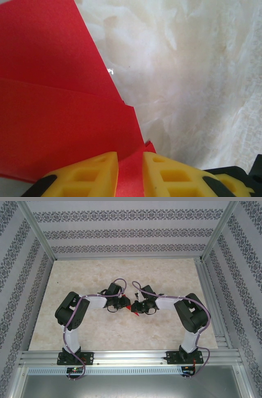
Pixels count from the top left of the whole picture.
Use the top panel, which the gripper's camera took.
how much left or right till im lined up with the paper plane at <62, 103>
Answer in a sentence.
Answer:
The arm's lateral step to align the jaws with the paper plane at <62, 103> is 1.1 inches to the left.
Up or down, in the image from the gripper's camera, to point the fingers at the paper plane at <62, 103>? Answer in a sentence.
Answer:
To point right at the paper plane at <62, 103>, the image-frame shift for the gripper is up.
